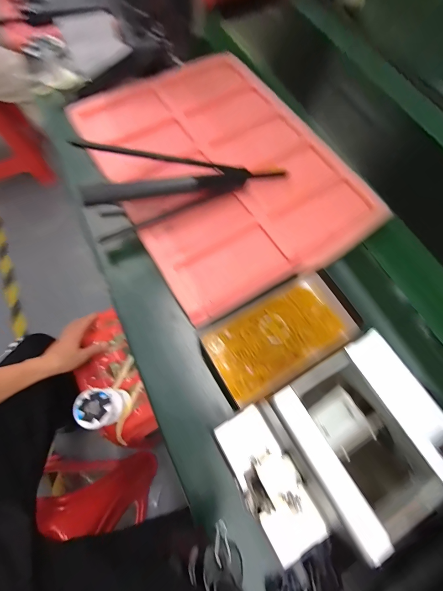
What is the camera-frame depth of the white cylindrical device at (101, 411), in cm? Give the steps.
Edges: (72, 407), (128, 407)
Actual size across the view: about 11.0 cm
Apparent size = 128 - 72 = 56 px
Focal length: about 270 px
Distance from the camera = focal length * actual size / apparent size = 270 * 11.0 / 56 = 53.0 cm
